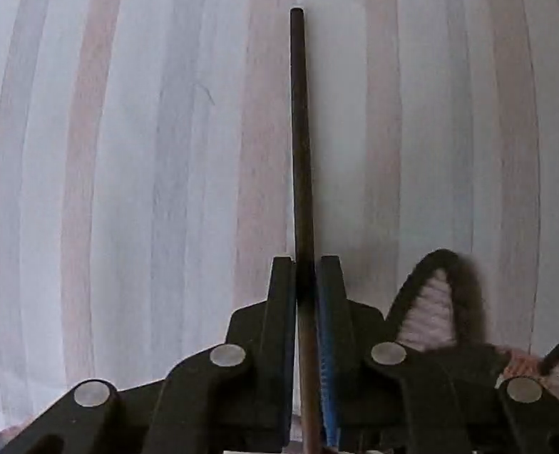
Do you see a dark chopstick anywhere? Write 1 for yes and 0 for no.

1

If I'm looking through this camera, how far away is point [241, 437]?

68 millimetres

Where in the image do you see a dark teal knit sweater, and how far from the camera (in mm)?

Not in view

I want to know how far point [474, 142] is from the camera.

123 millimetres

